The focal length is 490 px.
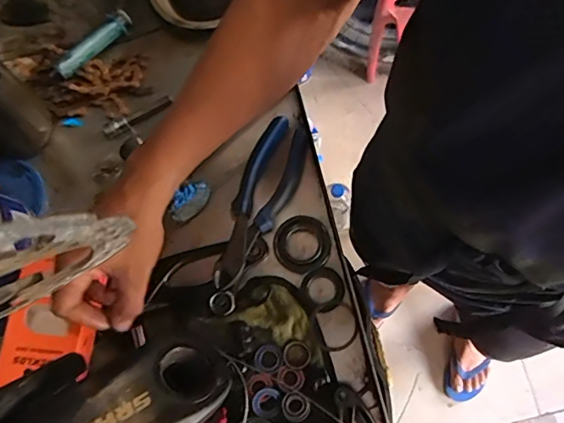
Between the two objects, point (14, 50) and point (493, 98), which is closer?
point (493, 98)

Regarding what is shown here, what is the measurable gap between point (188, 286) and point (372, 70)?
1091 mm

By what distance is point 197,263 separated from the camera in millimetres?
540

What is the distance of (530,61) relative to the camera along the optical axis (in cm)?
23.4

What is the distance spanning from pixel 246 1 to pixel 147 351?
34.6 centimetres

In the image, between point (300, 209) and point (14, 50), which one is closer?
point (300, 209)

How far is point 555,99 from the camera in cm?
23.8

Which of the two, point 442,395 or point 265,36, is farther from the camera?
point 442,395

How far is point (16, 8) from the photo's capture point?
642mm

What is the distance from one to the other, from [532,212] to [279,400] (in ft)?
1.03

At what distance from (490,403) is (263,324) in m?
1.00

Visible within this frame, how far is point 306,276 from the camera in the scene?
0.52 metres

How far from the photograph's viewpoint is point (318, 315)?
51.6cm

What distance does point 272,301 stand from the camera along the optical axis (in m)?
0.52

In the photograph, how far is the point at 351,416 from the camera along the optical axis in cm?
47.4

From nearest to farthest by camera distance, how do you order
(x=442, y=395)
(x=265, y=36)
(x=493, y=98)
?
(x=493, y=98) → (x=265, y=36) → (x=442, y=395)

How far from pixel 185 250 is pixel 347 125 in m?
1.01

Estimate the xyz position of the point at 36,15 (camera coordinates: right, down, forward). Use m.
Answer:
(-0.309, -0.247, 0.640)

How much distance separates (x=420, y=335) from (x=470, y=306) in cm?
80.2

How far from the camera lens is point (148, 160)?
41.7 cm

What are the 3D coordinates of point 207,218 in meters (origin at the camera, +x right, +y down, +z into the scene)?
(-0.083, 0.008, 0.556)

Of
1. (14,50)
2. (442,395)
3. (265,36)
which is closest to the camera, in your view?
(265,36)

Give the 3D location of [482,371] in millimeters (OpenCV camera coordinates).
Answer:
(522, 416, 1242)
